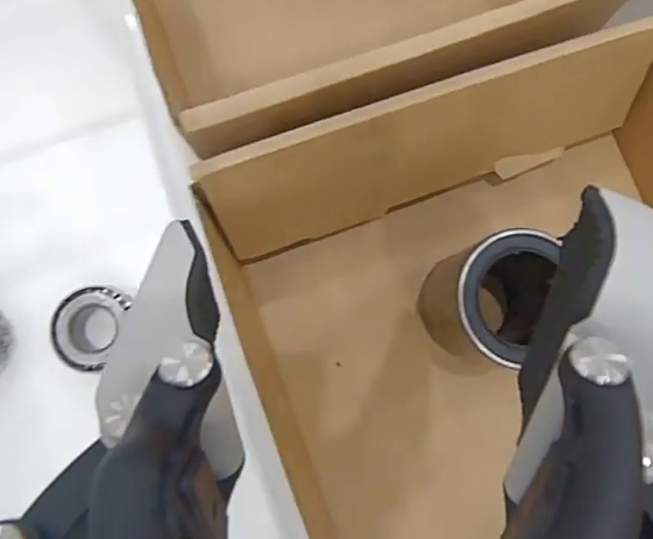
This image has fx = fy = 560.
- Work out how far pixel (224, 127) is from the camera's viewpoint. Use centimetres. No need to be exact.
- 21 cm
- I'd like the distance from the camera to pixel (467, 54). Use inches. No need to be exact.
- 9 in
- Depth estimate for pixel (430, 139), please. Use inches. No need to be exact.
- 9 in
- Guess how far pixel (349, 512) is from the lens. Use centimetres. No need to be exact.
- 26 cm
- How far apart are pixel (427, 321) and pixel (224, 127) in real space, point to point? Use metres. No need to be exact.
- 0.12 m
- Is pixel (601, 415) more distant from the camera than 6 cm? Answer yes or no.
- yes
